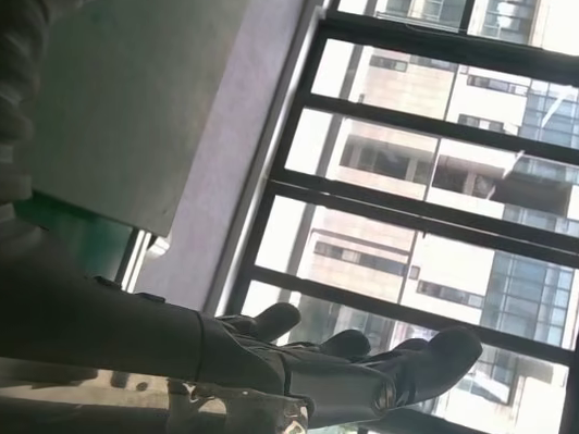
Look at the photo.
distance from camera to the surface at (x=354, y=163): 8.8 feet
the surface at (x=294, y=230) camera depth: 8.8 feet
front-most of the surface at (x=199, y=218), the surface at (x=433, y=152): the surface at (x=199, y=218)
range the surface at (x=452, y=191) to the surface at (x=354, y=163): 1.9 feet
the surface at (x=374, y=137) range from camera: 8.9 feet
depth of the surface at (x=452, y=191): 8.2 feet
